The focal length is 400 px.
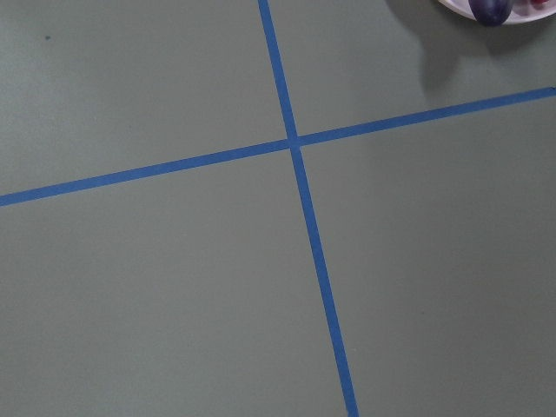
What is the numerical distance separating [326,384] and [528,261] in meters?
0.23

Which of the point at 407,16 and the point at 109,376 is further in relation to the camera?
the point at 407,16

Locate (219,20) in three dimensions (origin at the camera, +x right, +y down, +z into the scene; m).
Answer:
(-0.059, -0.190, 0.403)

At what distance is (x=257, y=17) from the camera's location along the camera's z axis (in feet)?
1.33

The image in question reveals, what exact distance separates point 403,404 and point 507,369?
105 millimetres

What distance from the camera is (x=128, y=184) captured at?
1.270 ft

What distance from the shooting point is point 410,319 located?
0.38m

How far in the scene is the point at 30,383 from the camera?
36.9 centimetres

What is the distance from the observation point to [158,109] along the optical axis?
0.39 metres

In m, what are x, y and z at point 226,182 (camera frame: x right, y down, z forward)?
(-0.050, -0.027, 0.389)

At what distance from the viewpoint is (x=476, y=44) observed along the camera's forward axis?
0.41m

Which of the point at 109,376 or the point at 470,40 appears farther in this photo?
the point at 470,40

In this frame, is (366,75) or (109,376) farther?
(366,75)

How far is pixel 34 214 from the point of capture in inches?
15.08

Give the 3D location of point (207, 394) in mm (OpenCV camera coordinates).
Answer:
(-65, 170, 372)

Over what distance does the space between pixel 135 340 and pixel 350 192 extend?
24.6 centimetres

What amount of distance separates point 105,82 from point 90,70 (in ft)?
0.06

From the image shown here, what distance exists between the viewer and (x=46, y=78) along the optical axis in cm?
39.5

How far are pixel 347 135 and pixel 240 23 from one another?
0.512ft

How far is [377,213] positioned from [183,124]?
0.679 feet

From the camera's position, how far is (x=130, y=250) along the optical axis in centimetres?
38.2
